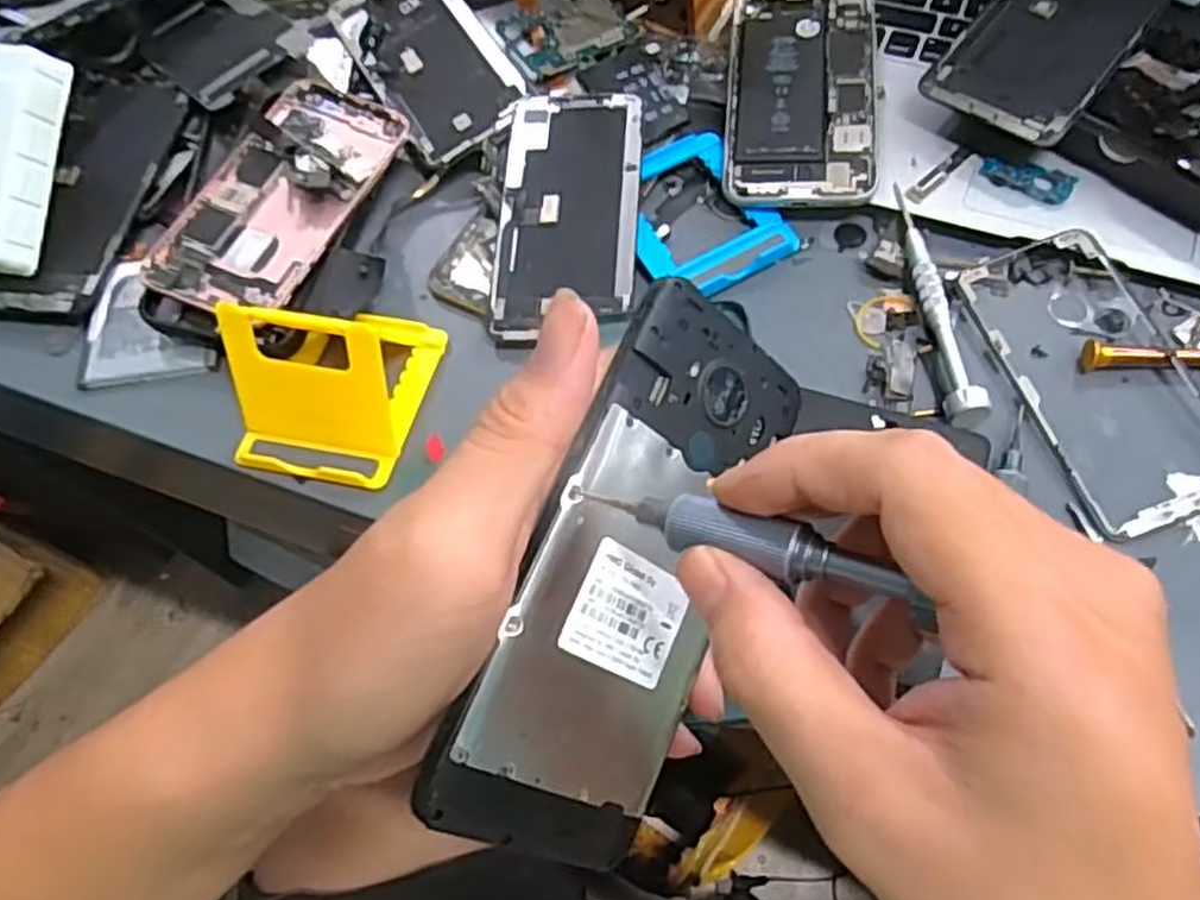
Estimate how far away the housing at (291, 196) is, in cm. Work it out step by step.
Opposite edges: (353, 96), (193, 308)
Actual span across the view ≈ 12.7 cm
Span in the image = √((353 − 193)² + (308 − 96)²) = 266 px
Focal length ≈ 820 px
Depth = focal length × actual span / span in the image = 820 × 12.7 / 266 = 39.2 cm
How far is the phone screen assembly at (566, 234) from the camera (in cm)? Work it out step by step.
Opposite edges: (546, 96), (531, 341)
Actual span across the view ≈ 11.8 cm
Span in the image = √((546 − 531)² + (341 − 96)²) = 245 px
Depth = focal length × actual span / span in the image = 820 × 11.8 / 245 = 39.5 cm
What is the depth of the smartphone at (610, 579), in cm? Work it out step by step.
Opposite edges: (738, 327), (505, 849)
Actual span across the view ≈ 17.5 cm
Span in the image = √((738 − 505)² + (849 − 327)²) = 572 px
Depth = focal length × actual span / span in the image = 820 × 17.5 / 572 = 25.1 cm
